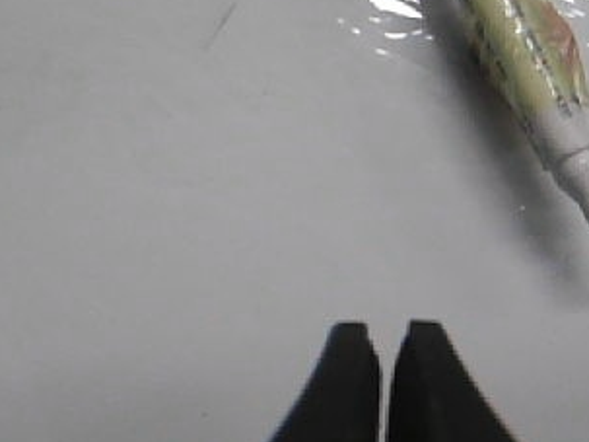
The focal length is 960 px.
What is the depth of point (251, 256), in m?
0.259
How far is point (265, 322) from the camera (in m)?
0.253
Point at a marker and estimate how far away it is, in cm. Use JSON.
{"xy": [525, 45], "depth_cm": 25.6}
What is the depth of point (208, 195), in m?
0.264
